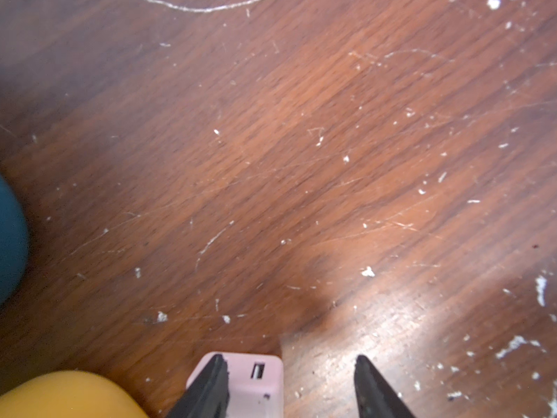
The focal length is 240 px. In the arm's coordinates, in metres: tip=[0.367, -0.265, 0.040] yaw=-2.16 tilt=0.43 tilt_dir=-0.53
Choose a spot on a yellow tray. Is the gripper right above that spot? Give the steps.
Yellow tray: at (58, 394)
Going straight down, the gripper lands at: (287, 334)
Offset right in the image ≈ -0.092 m
Offset up in the image ≈ -0.012 m
Image right, in the arm's axes = (cos(yaw), sin(yaw)) = (cos(-2.16), sin(-2.16)) = (-0.556, -0.831)
Image up, in the arm's axes = (-sin(yaw), cos(yaw)) = (0.831, -0.556)
Move = offset right × image right + offset up × image up = -0.092 × (-0.556, -0.831) + (-0.012) × (0.831, -0.556) = (0.041, 0.083) m
Goal = tip + move = (0.367, -0.265) + (0.041, 0.083) = (0.408, -0.182) m
Distance to move = √(0.041² + 0.083²) = 0.093 m
Lined up (within 0.02 m)? 0.093 ≥ 0.02, so no
